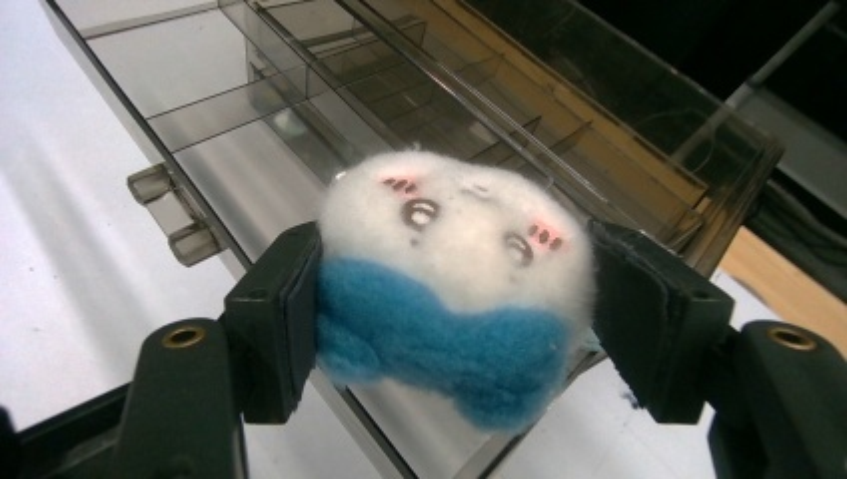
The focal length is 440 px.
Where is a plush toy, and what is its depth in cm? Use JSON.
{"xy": [456, 290], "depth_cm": 7.6}
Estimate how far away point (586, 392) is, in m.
0.21
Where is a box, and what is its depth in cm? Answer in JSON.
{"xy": [250, 110], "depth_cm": 16.7}
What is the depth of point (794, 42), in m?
1.12
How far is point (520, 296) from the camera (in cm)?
7.7
